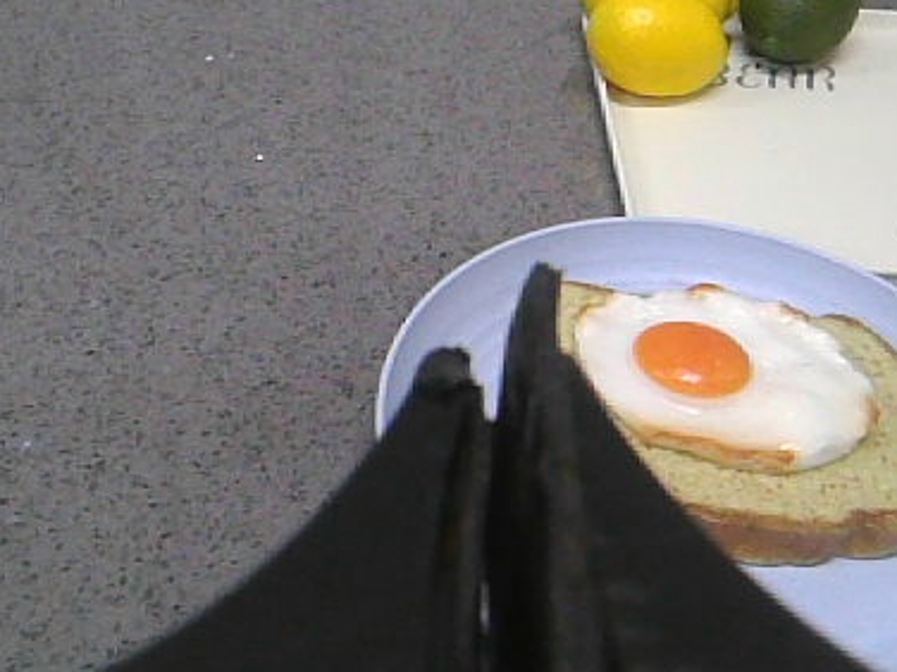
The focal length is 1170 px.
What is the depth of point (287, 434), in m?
0.410
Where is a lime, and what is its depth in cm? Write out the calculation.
Position in the image: (800, 1)
Opposite edges: (740, 0), (860, 0)
Span in the image = 860 − 740 = 120 px
Physical span ≈ 6.5 cm
Depth = focal length × physical span / span in the image = 1170 × 6.5 / 120 = 63.4 cm
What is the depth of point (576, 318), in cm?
42.9
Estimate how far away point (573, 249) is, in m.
0.470
